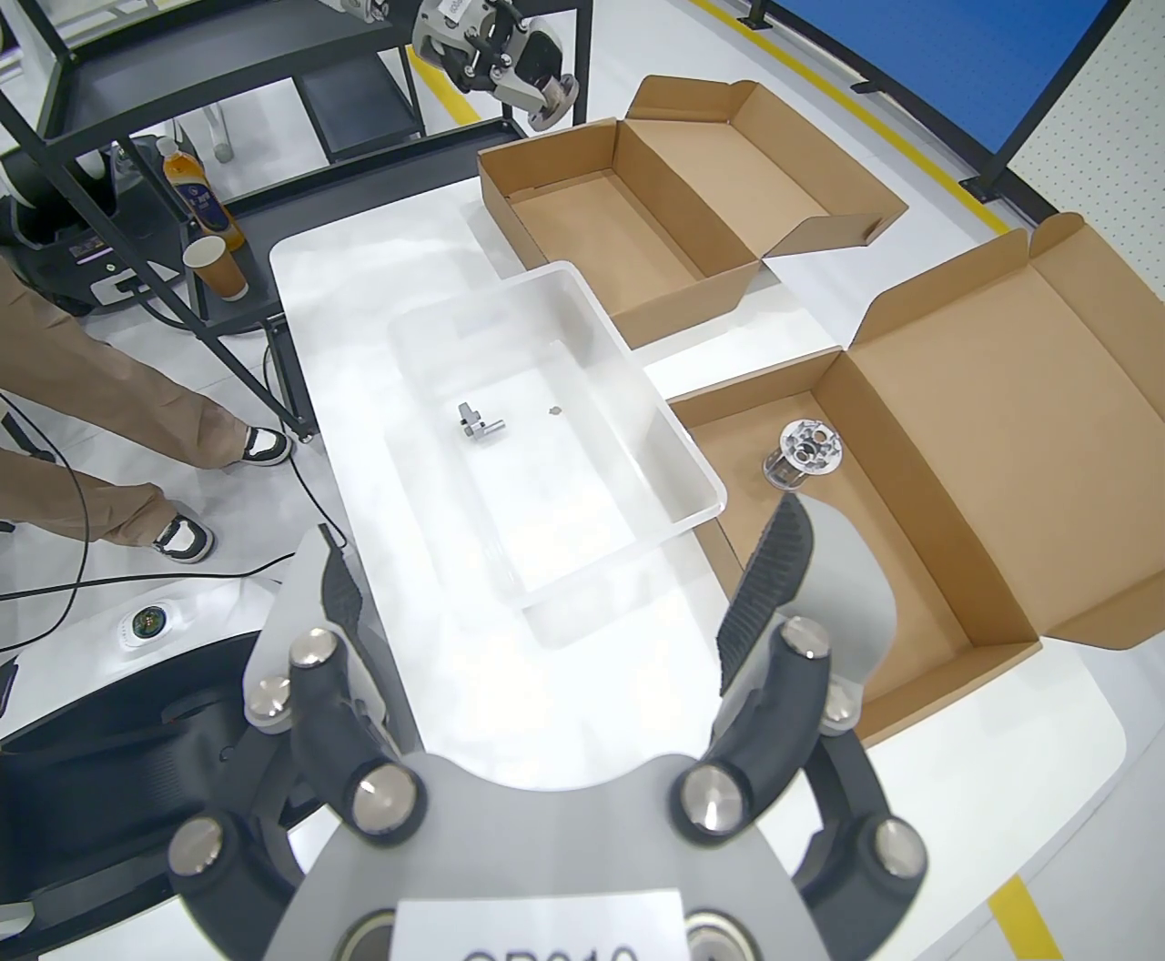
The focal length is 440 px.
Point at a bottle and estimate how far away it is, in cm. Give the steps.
Position in the image: (184, 171)
Edge pixels: (159, 139), (239, 247)
Size in pixels = √((239 - 159)² + (247 - 139)²) = 134 px
Actual size ≈ 22.5 cm
Depth = focal length × actual size / size in pixels = 440 × 22.5 / 134 = 73.9 cm
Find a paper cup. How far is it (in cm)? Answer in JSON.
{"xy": [207, 258], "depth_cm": 73.6}
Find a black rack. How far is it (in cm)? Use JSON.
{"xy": [187, 58], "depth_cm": 51.1}
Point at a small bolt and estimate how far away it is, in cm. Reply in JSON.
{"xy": [313, 645], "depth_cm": 8.0}
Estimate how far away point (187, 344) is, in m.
1.249
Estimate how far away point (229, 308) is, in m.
0.785
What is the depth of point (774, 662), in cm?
7.3
